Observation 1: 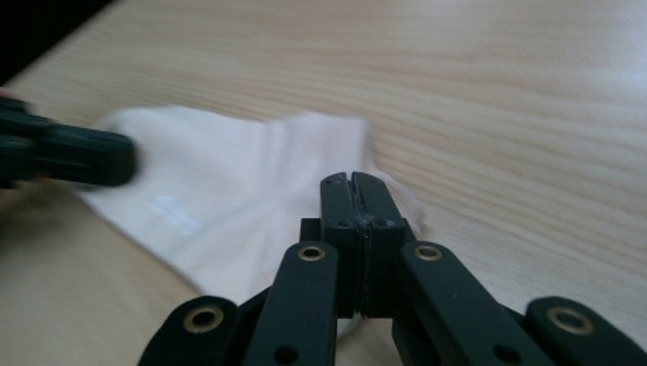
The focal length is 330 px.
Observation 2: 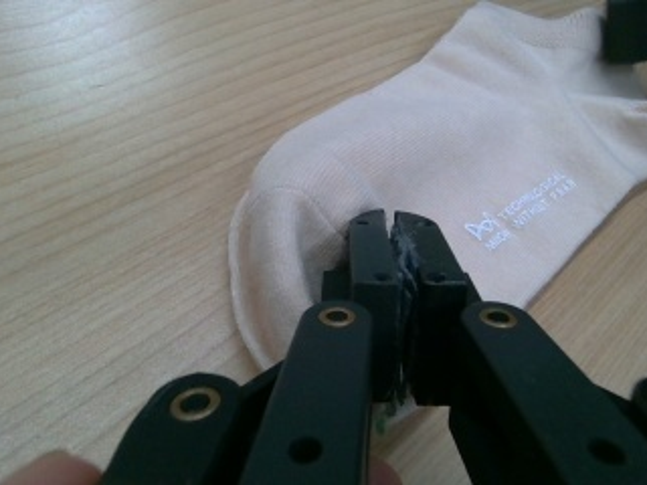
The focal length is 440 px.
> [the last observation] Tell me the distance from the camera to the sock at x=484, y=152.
0.131 meters
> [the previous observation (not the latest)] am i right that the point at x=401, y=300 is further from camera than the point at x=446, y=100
Nope
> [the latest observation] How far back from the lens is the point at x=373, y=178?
0.106 meters
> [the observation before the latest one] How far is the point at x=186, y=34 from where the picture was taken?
0.294 meters
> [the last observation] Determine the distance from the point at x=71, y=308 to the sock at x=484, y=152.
0.117 meters
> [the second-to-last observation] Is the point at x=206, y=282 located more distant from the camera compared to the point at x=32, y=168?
Nope
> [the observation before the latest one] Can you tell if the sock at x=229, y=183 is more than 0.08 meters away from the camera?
Yep
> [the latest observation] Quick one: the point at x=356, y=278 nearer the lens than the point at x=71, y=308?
Yep
